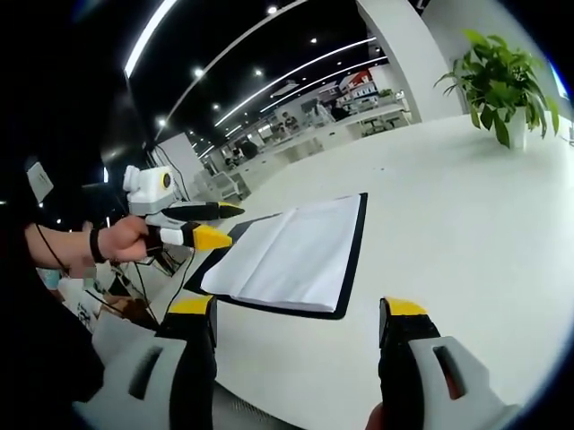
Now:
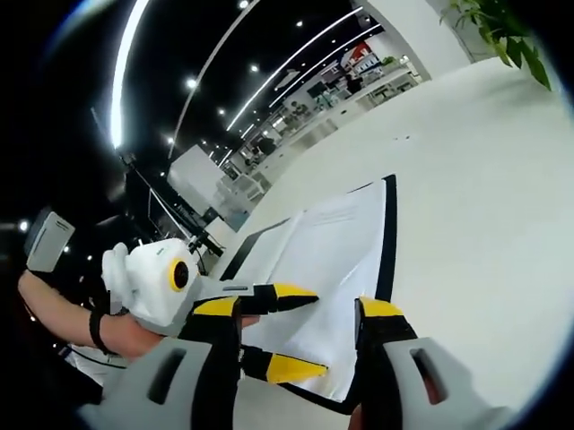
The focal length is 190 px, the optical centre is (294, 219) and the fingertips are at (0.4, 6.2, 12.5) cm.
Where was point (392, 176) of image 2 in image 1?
[365, 193]
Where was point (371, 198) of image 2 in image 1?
[349, 207]
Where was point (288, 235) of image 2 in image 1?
[281, 225]
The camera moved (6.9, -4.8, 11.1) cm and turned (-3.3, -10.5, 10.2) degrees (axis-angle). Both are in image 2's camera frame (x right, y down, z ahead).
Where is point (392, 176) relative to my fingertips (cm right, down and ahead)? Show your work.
Same point in image 1: (365, 193)
Lens distortion: too large to triangulate
Depth by eye ≈ 27.5 cm
Right of the camera ≈ 16.0 cm
Down from the camera ≈ -7.1 cm
From the fingertips = (right, down, depth) − fingertips = (16.0, -7.1, 27.5) − (0.4, 6.2, 12.5) = (15.6, -13.3, 15.0) cm
Would the fingertips close on that exact spot? no
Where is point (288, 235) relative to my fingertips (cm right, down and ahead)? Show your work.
Same point in image 1: (281, 225)
Lens distortion: small
With the camera's turn undone = (281, 225) rotated by (3.3, 10.5, -10.2) degrees = (316, 213)
Parallax in x = 316 − 288 = 28 px
Pixels from centre = 316 − 294 = 22 px
Depth = (focal length × move right − pixels from centre × move ahead) ÷ parallax = (190 × 6.9 − 22 × 11.1) ÷ 28 = (1311 − 244.2) ÷ 28 = 1066.8 ÷ 28 = 38.1 cm
Right of the camera = (x − centre x) × depth ÷ focal length = (288 − 294) × 38.1 ÷ 190 = -1.2 cm
Down from the camera = (y − centre y) × depth ÷ focal length = (235 − 219) × 38.1 ÷ 190 = 3.2 cm
From the fingertips = (right, down, depth) − fingertips = (-1.2, 3.2, 38.1) − (0.4, 6.2, 12.5) = (-1.6, -3.0, 25.6) cm
Would the fingertips close on that exact spot? no
